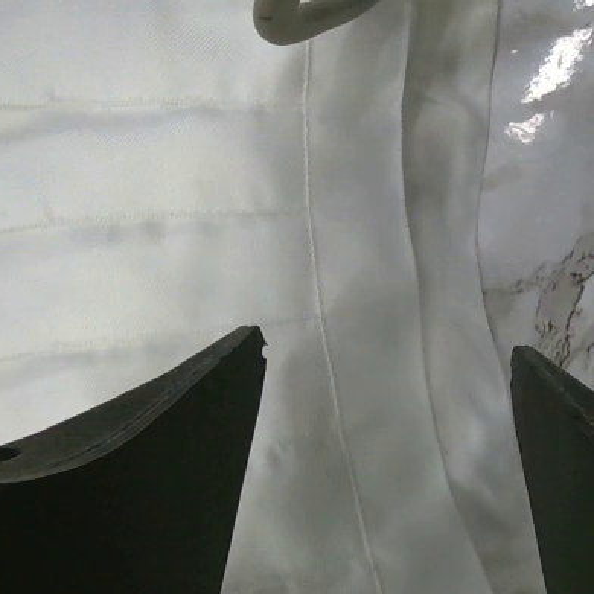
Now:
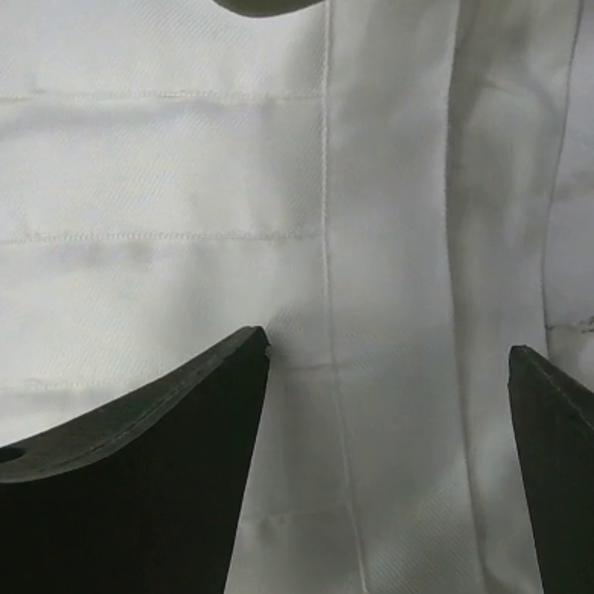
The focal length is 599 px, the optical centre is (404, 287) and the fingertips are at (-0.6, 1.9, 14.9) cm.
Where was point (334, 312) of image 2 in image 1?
[320, 274]
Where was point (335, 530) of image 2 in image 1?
[330, 454]
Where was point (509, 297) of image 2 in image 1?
[453, 268]
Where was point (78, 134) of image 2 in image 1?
[94, 134]
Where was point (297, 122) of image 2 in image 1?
[283, 124]
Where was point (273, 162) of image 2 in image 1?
[265, 154]
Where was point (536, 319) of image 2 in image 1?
[475, 285]
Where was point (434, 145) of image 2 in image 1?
[393, 143]
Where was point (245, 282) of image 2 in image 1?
[244, 250]
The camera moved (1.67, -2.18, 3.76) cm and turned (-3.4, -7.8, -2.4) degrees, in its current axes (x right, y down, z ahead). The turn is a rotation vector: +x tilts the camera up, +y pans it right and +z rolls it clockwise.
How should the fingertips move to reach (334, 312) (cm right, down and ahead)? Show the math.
Match in image 1: (320, 274)
Lens distortion: small
Without the rotation = (320, 274) rotated by (3.4, 7.8, 2.4) degrees = (403, 237)
Shift in y = 237 - 312 = -75 px
Pixels from centre = 237 - 287 = -50 px
Depth = (focal length * move down - pixels from centre * move ahead) / shift = (599 * (-2.18) - (-50) * 3.76) / (-75) = (-1305.82 - (-188)) / (-75) = -1117.82 / (-75) = 14.9 cm
Right of the camera = (x - centre x) * depth / focal length = (334 - 404) * 14.9 / 599 = -1.7 cm
Down from the camera = (y - centre y) * depth / focal length = (312 - 287) * 14.9 / 599 = 0.6 cm
From the fingertips = (right, down, depth) - fingertips = (-1.7, 0.6, 14.9) - (-0.6, 1.9, 14.9) = (-1.1, -1.3, 0.0) cm
Is that point where the fingertips would close? maybe
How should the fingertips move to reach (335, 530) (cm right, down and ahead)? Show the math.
Match in image 1: (330, 454)
Lens distortion: small
Without the rotation = (330, 454) rotated by (3.4, 7.8, 2.4) degrees = (406, 414)
Shift in y = 414 - 530 = -116 px
Pixels from centre = 414 - 287 = 127 px
Depth = (focal length * move down - pixels from centre * move ahead) / shift = (599 * (-2.18) - 127 * 3.76) / (-116) = (-1305.82 - 477.52) / (-116) = -1783.34 / (-116) = 15.4 cm
Right of the camera = (x - centre x) * depth / focal length = (335 - 404) * 15.4 / 599 = -1.8 cm
Down from the camera = (y - centre y) * depth / focal length = (530 - 287) * 15.4 / 599 = 6.2 cm
From the fingertips = (right, down, depth) - fingertips = (-1.8, 6.2, 15.4) - (-0.6, 1.9, 14.9) = (-1.2, 4.3, 0.5) cm
Is that point where the fingertips would close? no
